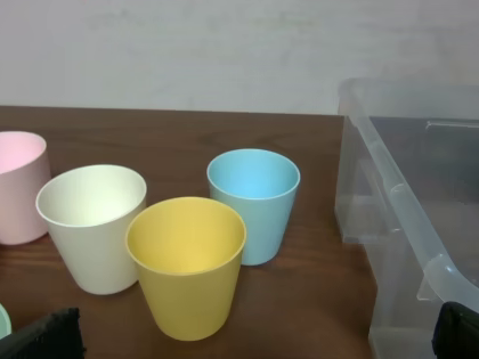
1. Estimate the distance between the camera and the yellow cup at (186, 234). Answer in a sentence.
Seen from the camera, the yellow cup at (186, 234) lies at a depth of 279 mm.
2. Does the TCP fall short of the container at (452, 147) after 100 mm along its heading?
yes
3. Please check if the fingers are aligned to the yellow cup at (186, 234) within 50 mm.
no
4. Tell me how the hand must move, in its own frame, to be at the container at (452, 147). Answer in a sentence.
Go 205 mm to the right, 51 mm down and 288 mm forward.
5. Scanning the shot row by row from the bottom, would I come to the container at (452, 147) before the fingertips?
No.
